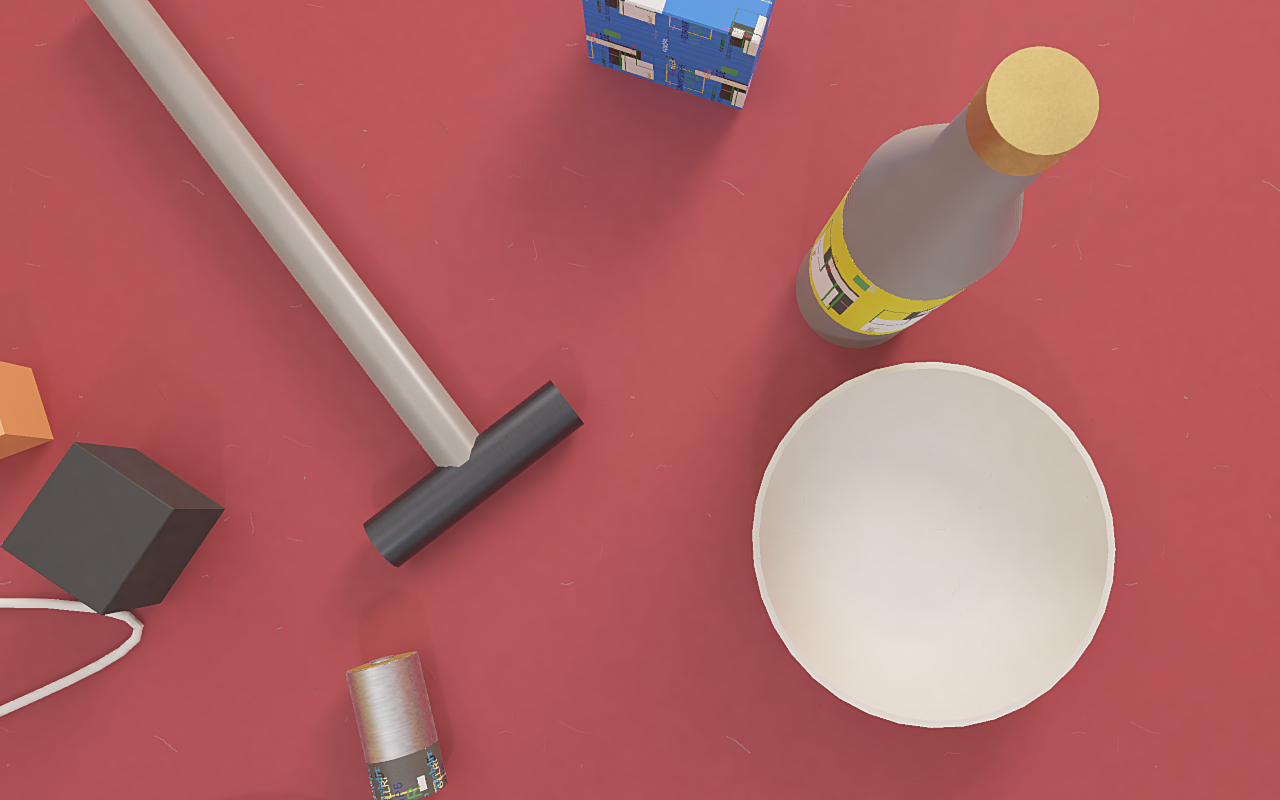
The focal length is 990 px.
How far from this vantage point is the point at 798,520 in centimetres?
46.9

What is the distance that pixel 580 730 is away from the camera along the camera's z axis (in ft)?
1.55

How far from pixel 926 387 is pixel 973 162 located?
7.46 inches

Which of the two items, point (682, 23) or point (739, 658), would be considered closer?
point (682, 23)

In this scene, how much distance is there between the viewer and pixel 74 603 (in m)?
0.47

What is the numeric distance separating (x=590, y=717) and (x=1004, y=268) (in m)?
0.30

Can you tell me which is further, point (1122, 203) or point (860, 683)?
point (1122, 203)

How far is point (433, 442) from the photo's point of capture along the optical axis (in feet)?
1.52

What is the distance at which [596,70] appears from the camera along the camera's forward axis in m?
0.51

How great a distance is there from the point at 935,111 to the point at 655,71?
14.3 cm

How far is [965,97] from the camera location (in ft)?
1.65

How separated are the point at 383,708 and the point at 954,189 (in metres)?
0.32

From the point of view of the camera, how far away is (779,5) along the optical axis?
0.51 m

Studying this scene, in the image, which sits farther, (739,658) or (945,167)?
(739,658)

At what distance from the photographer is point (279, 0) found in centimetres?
51.0

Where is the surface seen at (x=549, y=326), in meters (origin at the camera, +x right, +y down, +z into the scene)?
(-0.045, -0.036, 0.492)

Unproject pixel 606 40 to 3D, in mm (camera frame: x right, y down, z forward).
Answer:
(-16, -172, 476)
